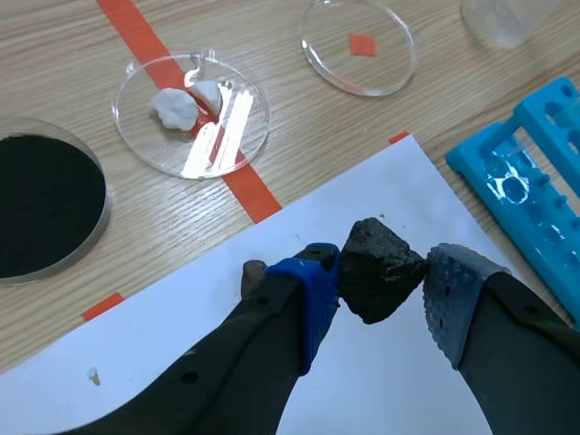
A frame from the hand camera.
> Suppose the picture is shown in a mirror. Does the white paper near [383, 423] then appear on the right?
no
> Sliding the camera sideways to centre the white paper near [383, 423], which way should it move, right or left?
right
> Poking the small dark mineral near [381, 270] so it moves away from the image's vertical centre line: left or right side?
left
